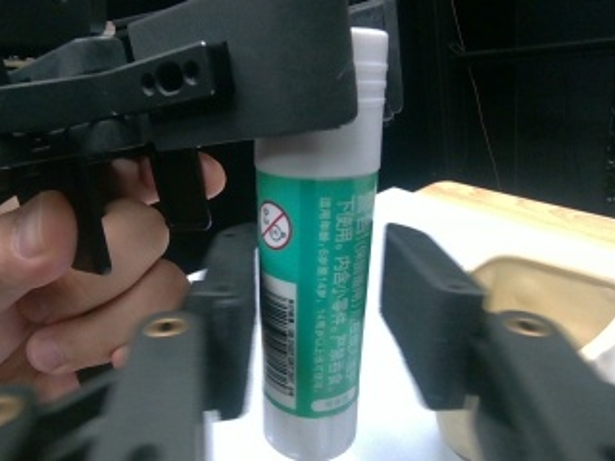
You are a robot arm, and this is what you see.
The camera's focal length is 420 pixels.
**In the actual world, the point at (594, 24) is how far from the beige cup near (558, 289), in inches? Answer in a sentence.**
Measured point to point, the point at (594, 24) and the beige cup near (558, 289) are 55.0 inches apart.

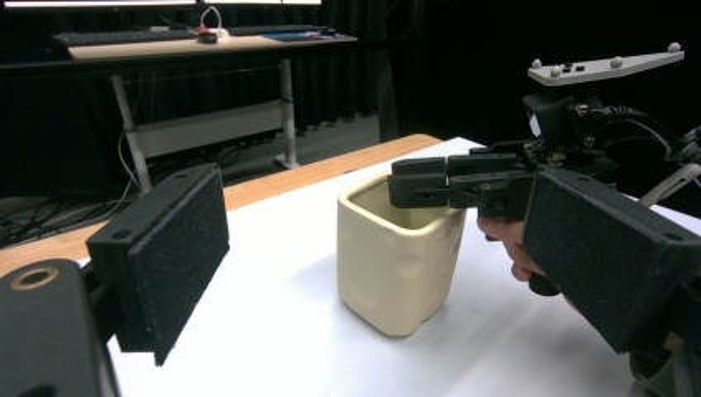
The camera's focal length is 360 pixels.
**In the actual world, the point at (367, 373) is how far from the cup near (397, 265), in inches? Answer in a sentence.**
Measured point to point, the point at (367, 373) and the cup near (397, 265) are 3.4 inches apart.

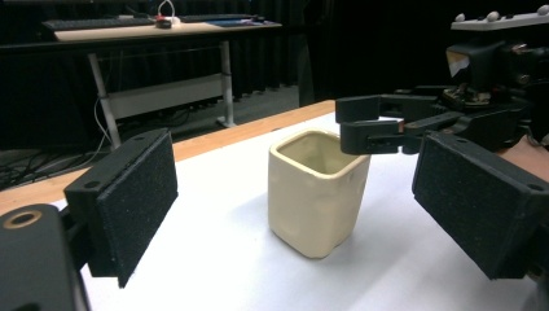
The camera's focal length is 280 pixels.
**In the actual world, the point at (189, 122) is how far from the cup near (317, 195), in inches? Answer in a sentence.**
Measured point to point, the point at (189, 122) and the cup near (317, 195) are 81.8 inches apart.

